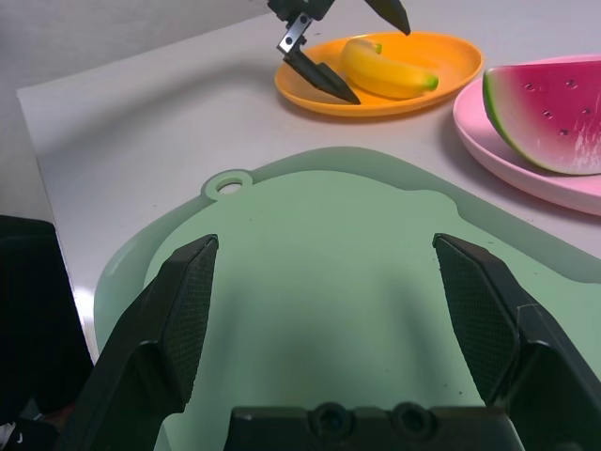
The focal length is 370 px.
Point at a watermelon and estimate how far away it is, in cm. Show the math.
Position in the image: (543, 107)
Opposite edges: (542, 64), (542, 166)
Size in pixels = 166 − 64 = 102 px
Physical size ≈ 6.1 cm
Distance = focal length × physical size / size in pixels = 370 × 6.1 / 102 = 22.1 cm
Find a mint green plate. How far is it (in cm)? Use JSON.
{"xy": [329, 304], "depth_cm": 18.1}
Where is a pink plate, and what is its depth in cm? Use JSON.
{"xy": [560, 193], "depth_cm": 19.2}
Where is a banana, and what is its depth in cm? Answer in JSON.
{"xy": [377, 74], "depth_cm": 33.3}
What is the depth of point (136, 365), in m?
0.075
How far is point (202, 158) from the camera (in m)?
0.315
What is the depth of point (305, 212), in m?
0.237
